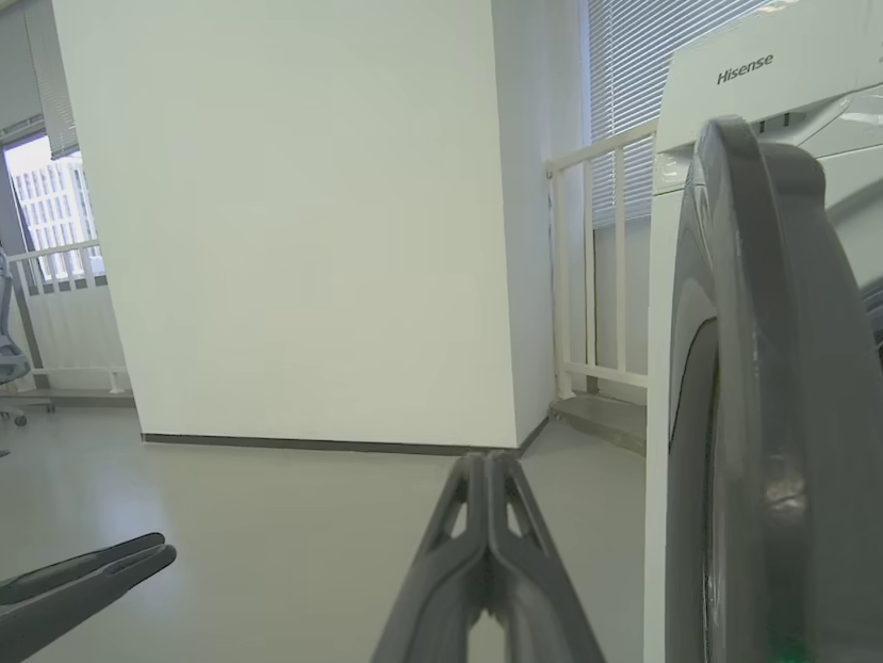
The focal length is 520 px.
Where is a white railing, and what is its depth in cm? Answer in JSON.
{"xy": [614, 145], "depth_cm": 141.8}
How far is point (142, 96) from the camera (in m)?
1.672
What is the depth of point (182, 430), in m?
2.035
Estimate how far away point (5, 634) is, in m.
0.204
